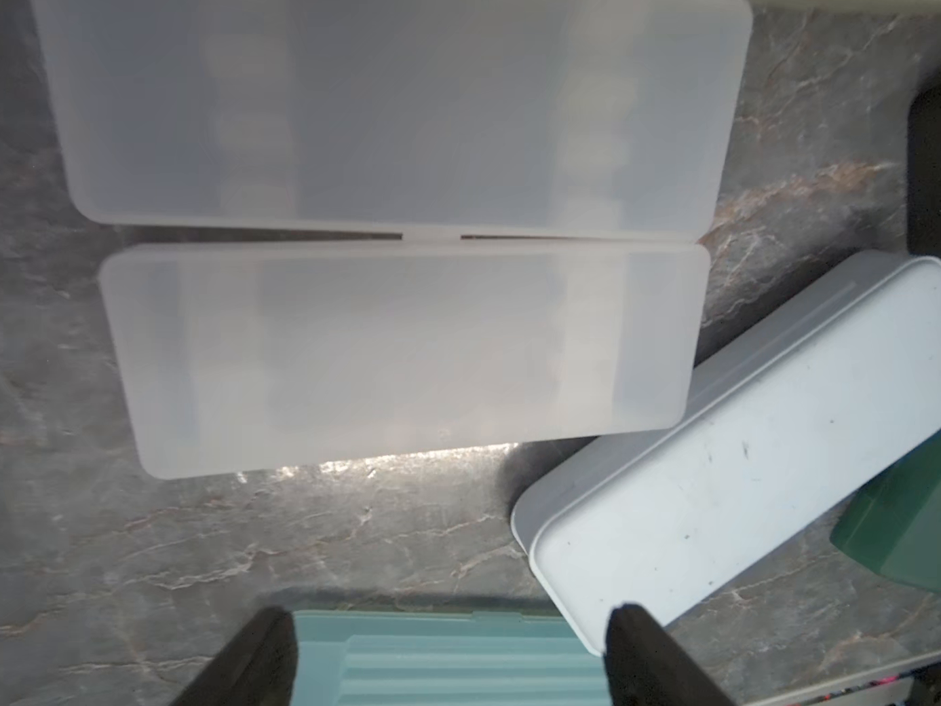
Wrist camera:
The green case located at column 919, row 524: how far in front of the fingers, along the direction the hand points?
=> Estimated 110 millimetres.
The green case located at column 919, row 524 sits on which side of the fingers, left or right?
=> Should be right.
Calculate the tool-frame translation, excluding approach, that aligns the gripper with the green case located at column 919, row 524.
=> Move 241 millimetres right and 81 millimetres down.
